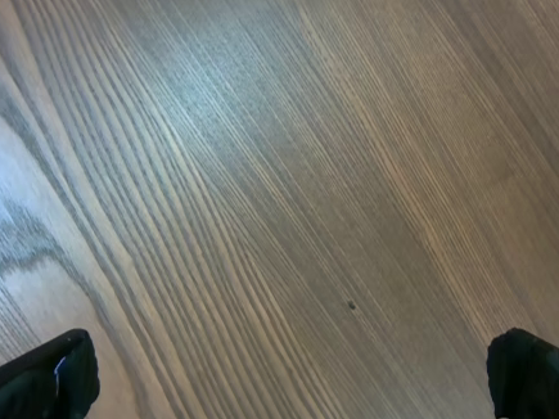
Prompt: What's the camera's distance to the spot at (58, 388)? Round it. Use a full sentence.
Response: Relative to the camera, the spot at (58, 388) sits at a depth of 8 cm.

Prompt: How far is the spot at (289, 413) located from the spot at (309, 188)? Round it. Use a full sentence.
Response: The distance from the spot at (289, 413) to the spot at (309, 188) is 17 cm.

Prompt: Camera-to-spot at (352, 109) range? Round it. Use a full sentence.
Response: Measured from the camera, the spot at (352, 109) is 32 cm away.

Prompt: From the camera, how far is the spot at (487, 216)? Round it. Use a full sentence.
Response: In this image, the depth of the spot at (487, 216) is roughly 33 cm.

